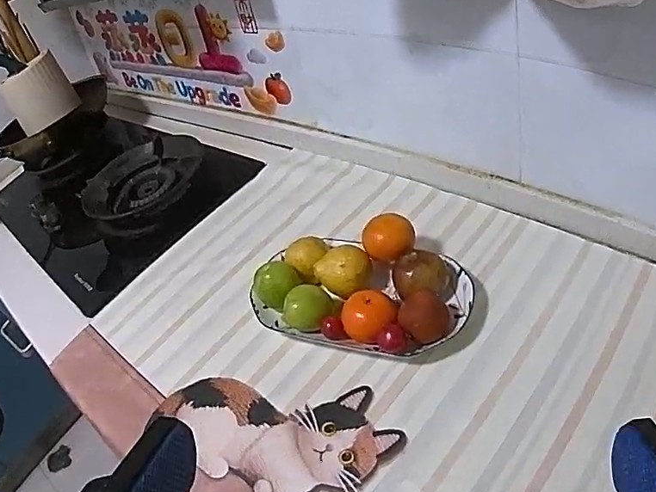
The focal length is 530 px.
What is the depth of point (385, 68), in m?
0.698
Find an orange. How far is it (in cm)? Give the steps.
Position in the image: (369, 312)
Endpoints: (347, 334), (385, 294)
Apparent size = sqrt((385 - 347)^2 + (334 - 294)^2) = 55 px
Actual size ≈ 6.0 cm
Depth = focal length * actual size / apparent size = 530 * 6.0 / 55 = 57.8 cm
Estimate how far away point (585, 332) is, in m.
0.576
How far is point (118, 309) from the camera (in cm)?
70.3
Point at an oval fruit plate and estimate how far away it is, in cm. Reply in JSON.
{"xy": [460, 304], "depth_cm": 60.6}
